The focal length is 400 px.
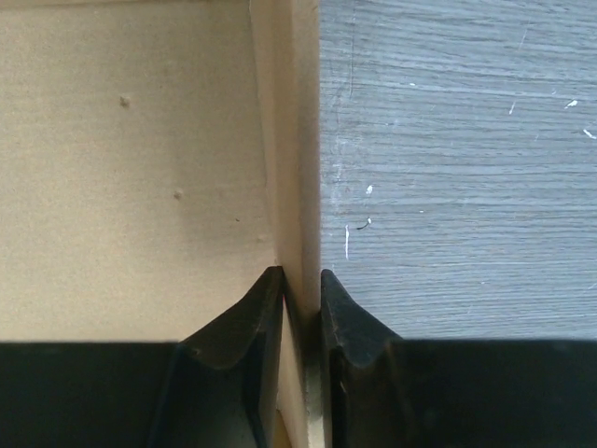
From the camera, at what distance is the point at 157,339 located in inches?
6.94

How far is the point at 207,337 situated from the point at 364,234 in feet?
0.326

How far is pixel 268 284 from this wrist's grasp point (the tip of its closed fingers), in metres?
0.027

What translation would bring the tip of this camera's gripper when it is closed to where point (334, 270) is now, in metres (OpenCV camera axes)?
(0.016, 0.000, 0.026)

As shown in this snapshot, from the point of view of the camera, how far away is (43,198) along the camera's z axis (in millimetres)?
142

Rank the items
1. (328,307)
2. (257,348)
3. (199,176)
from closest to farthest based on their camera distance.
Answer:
1. (257,348)
2. (328,307)
3. (199,176)

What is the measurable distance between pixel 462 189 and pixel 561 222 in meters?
0.058

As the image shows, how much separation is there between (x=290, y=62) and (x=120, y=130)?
6.1 cm

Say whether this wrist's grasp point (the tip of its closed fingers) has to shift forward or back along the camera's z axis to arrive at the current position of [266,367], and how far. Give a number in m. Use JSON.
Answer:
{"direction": "back", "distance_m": 0.063}

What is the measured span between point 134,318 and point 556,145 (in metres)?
0.190

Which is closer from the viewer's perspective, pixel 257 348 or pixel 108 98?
pixel 257 348

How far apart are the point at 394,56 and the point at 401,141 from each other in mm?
31

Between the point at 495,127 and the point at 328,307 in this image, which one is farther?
the point at 495,127

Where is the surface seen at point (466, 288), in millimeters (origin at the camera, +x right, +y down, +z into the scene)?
(81, 31, 193)

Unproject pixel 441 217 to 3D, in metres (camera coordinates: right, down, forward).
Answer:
(0.061, -0.003, 0.172)

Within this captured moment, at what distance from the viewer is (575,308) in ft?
0.696

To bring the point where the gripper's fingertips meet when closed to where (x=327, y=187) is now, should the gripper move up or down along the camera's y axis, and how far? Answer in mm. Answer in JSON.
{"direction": "up", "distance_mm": 34}

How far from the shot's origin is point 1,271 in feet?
0.498

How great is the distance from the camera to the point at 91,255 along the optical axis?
154mm

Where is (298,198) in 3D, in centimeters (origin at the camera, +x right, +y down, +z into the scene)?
(0.0, -1.0, 15.5)

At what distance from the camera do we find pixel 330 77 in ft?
0.453

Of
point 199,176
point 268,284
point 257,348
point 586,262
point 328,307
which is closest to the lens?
point 257,348

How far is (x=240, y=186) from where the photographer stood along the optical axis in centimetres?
15.0

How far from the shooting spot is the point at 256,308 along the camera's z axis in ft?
0.338

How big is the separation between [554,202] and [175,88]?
0.164m

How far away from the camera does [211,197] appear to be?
0.494 feet
